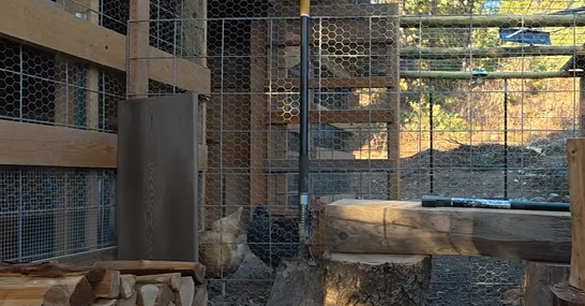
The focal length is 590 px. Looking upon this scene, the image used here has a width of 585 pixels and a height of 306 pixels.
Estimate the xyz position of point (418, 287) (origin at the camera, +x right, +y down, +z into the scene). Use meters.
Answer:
(0.57, 0.60, 2.61)

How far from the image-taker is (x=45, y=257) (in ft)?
11.3

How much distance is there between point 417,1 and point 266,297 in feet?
17.7

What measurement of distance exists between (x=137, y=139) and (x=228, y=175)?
1945 millimetres

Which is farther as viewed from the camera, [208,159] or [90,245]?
[208,159]

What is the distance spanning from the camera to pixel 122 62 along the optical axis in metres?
4.04

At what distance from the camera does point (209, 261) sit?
13.1ft

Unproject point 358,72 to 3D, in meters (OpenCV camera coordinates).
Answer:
(0.65, -0.77, 5.59)

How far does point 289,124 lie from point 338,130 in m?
0.75

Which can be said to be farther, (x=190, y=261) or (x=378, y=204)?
(x=190, y=261)

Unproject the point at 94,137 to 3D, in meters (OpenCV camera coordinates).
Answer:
(-1.09, -0.09, 3.78)

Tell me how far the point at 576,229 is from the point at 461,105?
7.10m

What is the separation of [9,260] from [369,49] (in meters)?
2.94

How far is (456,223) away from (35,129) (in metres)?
2.13

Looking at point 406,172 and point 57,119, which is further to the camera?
point 406,172

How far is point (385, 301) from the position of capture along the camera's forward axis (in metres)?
2.58

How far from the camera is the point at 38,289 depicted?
2397 millimetres

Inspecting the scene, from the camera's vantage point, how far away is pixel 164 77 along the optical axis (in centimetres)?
439

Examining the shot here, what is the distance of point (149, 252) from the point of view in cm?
383

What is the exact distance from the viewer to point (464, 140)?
8.42 meters

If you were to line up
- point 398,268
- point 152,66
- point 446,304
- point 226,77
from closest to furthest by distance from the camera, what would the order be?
point 398,268, point 446,304, point 152,66, point 226,77

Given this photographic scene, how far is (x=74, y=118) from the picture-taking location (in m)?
3.75

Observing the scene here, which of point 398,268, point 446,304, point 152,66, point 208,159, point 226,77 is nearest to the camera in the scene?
point 398,268
